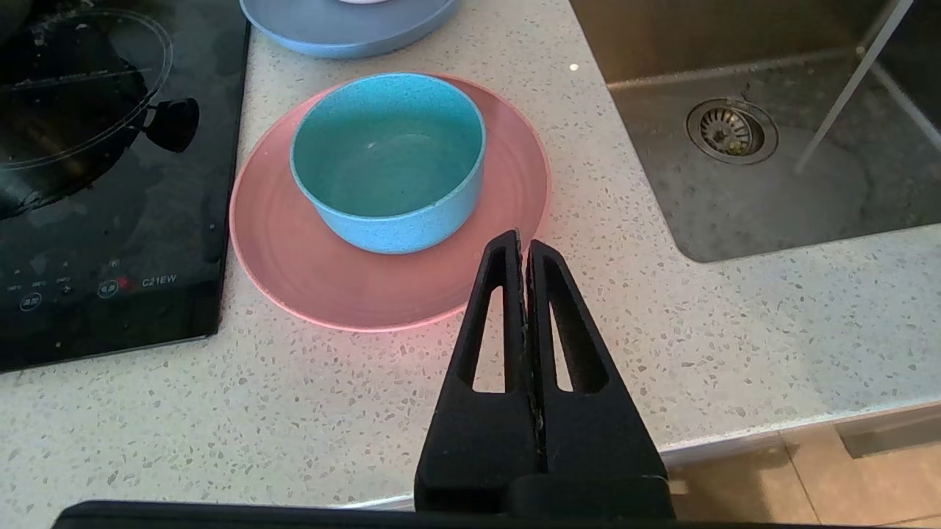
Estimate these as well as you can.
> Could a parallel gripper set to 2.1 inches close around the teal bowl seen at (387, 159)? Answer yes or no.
No.
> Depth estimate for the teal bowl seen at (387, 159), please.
About 34.4 centimeters.
